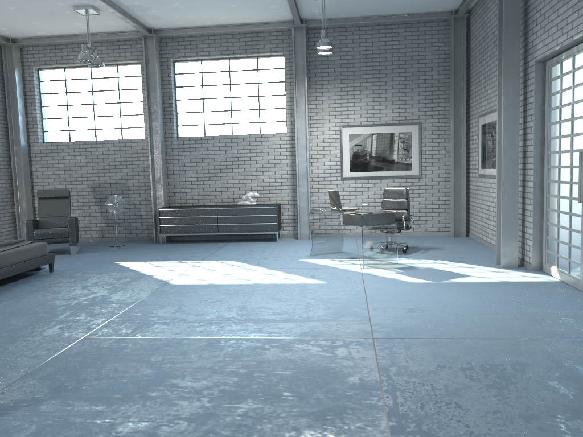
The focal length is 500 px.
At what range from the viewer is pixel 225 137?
382 inches

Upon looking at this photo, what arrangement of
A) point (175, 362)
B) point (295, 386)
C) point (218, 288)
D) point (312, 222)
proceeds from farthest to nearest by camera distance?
point (312, 222), point (218, 288), point (175, 362), point (295, 386)

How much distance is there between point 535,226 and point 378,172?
3.74 meters

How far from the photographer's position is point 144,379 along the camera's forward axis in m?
3.25

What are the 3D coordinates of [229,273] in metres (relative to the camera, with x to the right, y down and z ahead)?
(-0.80, 0.71, 6.56)

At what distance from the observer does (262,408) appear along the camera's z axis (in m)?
2.80

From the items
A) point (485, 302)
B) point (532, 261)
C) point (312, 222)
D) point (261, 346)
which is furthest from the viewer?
point (312, 222)

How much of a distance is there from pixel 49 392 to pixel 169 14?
7118mm

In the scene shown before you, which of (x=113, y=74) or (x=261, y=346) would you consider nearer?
(x=261, y=346)

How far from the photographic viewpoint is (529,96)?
6107 millimetres

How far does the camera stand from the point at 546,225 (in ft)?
19.5

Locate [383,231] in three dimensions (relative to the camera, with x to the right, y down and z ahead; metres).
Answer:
(1.22, 0.17, 6.69)

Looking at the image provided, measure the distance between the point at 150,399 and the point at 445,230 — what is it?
7523 millimetres

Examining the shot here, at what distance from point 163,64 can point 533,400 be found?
8813 millimetres

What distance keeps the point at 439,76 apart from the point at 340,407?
775cm

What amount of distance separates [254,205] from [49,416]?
6802 mm

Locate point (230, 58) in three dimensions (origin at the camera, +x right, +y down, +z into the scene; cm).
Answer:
(-118, -308, 970)

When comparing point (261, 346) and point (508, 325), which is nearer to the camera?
point (261, 346)

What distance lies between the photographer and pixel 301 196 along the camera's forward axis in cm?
945

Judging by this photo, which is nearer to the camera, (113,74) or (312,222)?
(312,222)

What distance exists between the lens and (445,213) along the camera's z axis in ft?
30.9

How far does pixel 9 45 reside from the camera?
9.74 m

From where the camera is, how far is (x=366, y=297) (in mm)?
5104
